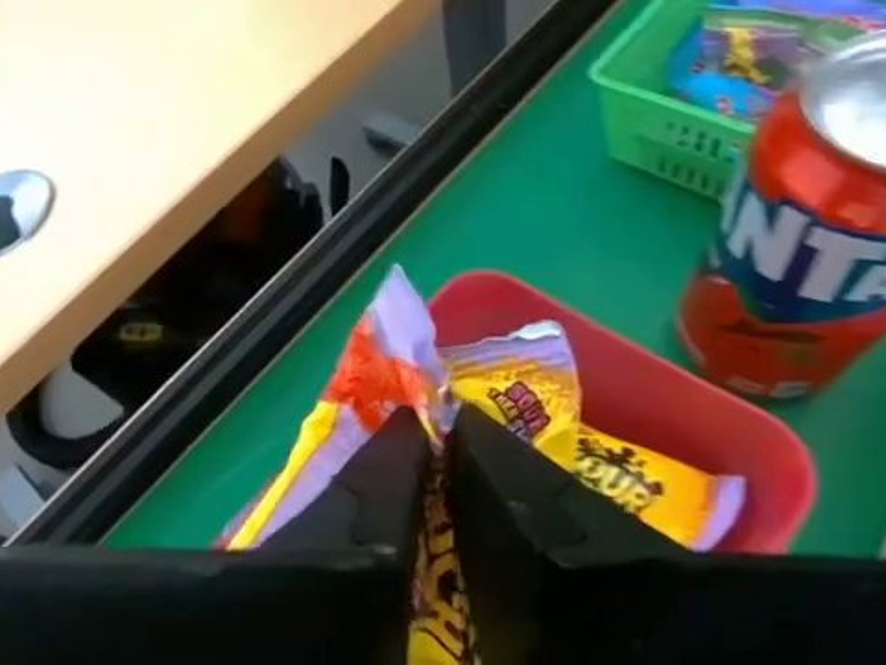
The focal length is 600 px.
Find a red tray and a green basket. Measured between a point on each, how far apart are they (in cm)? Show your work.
Red tray: at (652, 405), depth ≈ 19.7 cm
Green basket: at (669, 137), depth ≈ 26.9 cm
Offset across the image ≈ 12.1 cm
Depth offset = 26.9 - 19.7 = 7.2 cm
Distance = sqrt(offset across the image^2 + depth offset^2) = sqrt(12.1^2 + 7.2^2) = 14.1 cm
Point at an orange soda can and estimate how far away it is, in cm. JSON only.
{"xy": [829, 257], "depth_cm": 16.1}
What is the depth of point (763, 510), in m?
0.169
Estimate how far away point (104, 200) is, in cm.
35.0
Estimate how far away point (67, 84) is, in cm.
42.6
